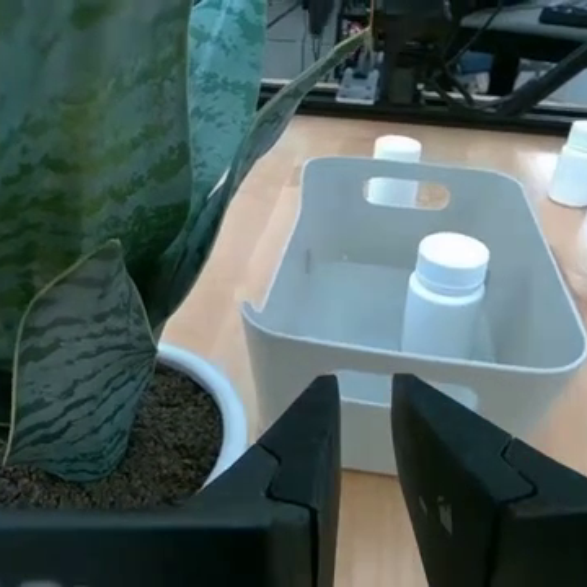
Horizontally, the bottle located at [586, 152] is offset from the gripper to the right.
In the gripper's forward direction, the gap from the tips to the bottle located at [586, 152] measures 0.381 m.
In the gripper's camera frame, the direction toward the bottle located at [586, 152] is up.
